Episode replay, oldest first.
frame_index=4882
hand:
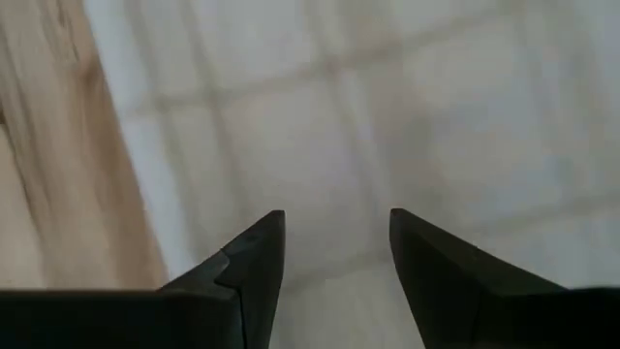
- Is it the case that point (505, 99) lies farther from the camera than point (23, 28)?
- Nope.
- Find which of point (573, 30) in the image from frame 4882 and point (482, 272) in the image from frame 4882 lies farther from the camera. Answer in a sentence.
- Comparing point (573, 30) in the image from frame 4882 with point (482, 272) in the image from frame 4882, the object at greater depth is point (573, 30) in the image from frame 4882.
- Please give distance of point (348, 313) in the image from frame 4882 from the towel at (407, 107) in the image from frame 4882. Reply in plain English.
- Straight-line distance, point (348, 313) in the image from frame 4882 to the towel at (407, 107) in the image from frame 4882: 9.0 cm.
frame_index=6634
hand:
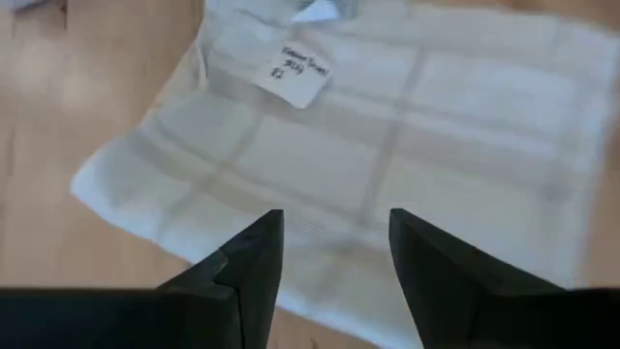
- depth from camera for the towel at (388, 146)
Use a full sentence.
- The camera's distance to the towel at (388, 146) comes out to 19.4 cm.
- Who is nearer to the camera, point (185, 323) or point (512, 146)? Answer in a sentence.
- Between point (512, 146) and point (185, 323), the nearer to the camera turns out to be point (185, 323).
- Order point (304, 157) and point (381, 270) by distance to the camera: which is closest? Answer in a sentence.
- In the depth comparison of point (304, 157) and point (381, 270), the closer one is point (381, 270).
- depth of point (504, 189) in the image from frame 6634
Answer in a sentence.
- The estimated depth of point (504, 189) in the image from frame 6634 from the camera is 17.5 cm.
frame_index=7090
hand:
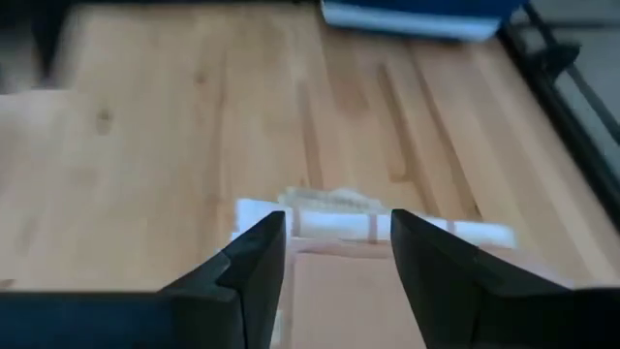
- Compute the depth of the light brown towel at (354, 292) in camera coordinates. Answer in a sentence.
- From where the picture was taken, the light brown towel at (354, 292) is about 22.6 cm away.
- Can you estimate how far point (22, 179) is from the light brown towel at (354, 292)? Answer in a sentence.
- A straight line from the light brown towel at (354, 292) to point (22, 179) would be 33.3 cm long.
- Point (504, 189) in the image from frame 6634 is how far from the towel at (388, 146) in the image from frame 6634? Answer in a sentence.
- From the towel at (388, 146) in the image from frame 6634 to point (504, 189) in the image from frame 6634 it is 6.8 cm.
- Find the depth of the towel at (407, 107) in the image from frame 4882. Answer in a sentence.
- The camera's distance to the towel at (407, 107) in the image from frame 4882 comes out to 12.8 cm.
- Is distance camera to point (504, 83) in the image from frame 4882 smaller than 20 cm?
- Yep.
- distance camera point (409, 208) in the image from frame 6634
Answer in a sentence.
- Point (409, 208) in the image from frame 6634 sits 18.1 cm from the camera.
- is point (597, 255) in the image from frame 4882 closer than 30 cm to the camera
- Yep.
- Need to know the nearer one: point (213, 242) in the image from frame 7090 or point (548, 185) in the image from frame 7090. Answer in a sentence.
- Point (213, 242) in the image from frame 7090 and point (548, 185) in the image from frame 7090 differ in depth, and the closer of them is point (213, 242) in the image from frame 7090.
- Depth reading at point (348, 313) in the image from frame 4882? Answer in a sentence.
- The distance from the camera to point (348, 313) in the image from frame 4882 is 13.5 cm.
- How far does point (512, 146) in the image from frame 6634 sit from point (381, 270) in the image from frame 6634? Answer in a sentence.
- distance from point (381, 270) in the image from frame 6634 to point (512, 146) in the image from frame 6634 is roughly 10.4 cm
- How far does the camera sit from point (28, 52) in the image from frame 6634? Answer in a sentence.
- Relative to the camera, point (28, 52) in the image from frame 6634 sits at a depth of 28.0 cm.
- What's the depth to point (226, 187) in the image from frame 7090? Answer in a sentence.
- From the lens, point (226, 187) in the image from frame 7090 is about 31.6 cm away.
